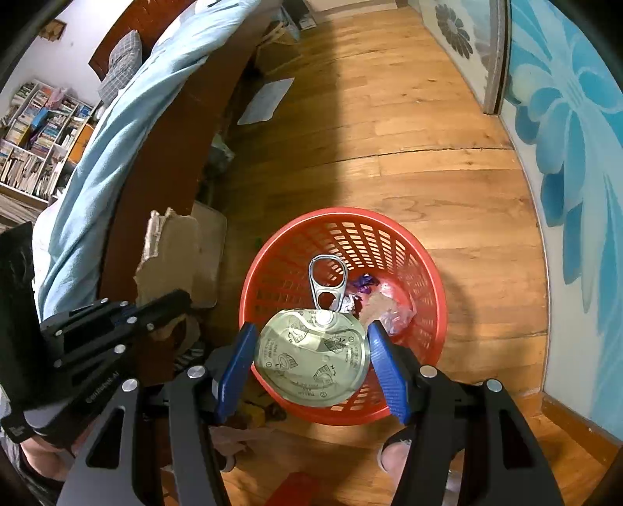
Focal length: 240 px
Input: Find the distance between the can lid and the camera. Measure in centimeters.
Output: It's roughly 10.6 cm from the lens.
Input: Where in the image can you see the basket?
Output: (425, 273)
